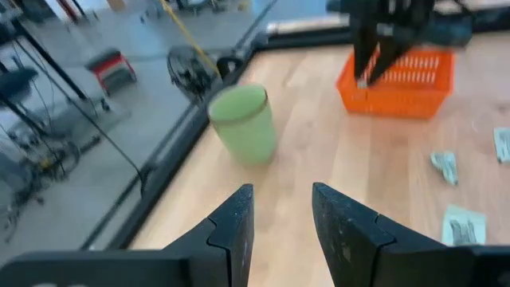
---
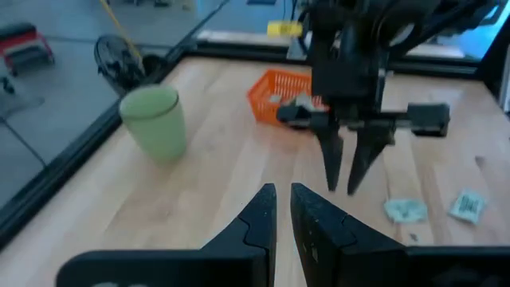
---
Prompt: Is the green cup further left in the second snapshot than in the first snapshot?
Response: Yes

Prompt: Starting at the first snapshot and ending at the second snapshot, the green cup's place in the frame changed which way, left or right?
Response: Left

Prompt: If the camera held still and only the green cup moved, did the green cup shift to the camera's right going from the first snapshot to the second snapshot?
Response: No

